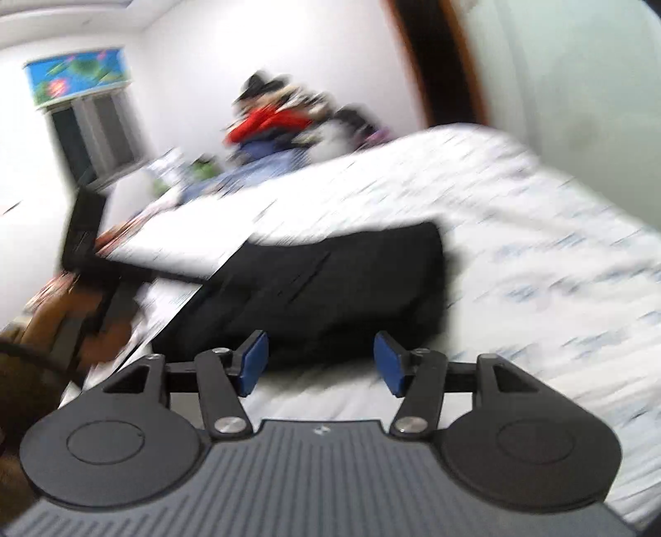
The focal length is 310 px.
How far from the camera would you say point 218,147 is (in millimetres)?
2987

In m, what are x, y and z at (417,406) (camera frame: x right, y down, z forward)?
(0.021, 0.032, 0.064)

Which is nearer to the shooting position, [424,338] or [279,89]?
[424,338]

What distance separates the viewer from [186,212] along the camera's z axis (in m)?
1.170

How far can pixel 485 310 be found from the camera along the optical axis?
0.658ft

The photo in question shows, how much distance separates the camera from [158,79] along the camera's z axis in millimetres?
2616

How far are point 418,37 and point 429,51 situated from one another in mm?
220

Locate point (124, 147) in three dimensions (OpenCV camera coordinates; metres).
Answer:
(-2.058, -1.202, 2.452)

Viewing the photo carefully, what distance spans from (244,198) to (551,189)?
0.865m

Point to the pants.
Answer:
(330,284)

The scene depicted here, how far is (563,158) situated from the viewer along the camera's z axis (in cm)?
59.0

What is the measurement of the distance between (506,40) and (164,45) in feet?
11.161

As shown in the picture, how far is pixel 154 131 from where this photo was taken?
8.989 ft

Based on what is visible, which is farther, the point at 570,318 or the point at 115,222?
the point at 115,222

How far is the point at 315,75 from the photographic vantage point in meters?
2.404

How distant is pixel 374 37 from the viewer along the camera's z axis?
2100 millimetres

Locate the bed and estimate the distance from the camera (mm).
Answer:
(516, 247), 241 mm

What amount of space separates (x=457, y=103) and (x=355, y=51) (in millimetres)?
1406
